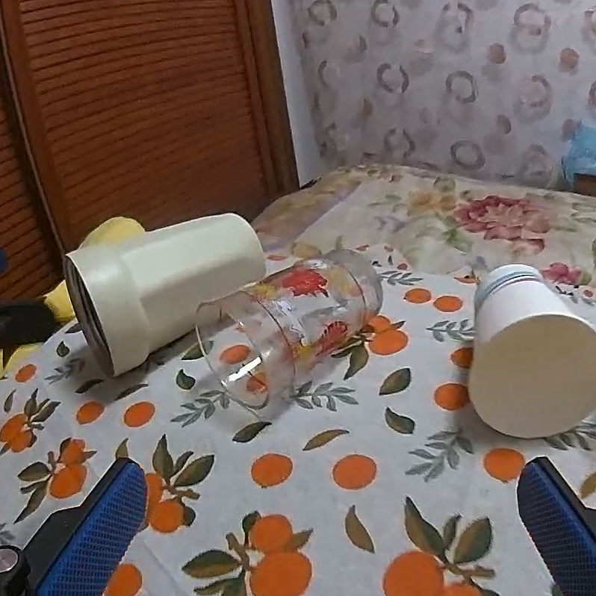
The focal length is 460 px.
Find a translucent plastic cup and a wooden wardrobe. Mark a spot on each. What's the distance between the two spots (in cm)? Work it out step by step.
Translucent plastic cup: pixel (266, 335), depth ≈ 22.9 cm
Wooden wardrobe: pixel (37, 1), depth ≈ 55.8 cm
Gap across the image ≈ 81.8 cm
Depth gap = 55.8 − 22.9 = 32.9 cm
Total distance = √(gap across the image² + depth gap²) = √(81.8² + 32.9²) = 88.2 cm
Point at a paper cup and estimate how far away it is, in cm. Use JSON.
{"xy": [540, 366], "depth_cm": 19.3}
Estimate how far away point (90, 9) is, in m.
0.669
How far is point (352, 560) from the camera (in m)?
0.175
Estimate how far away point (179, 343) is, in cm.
32.6
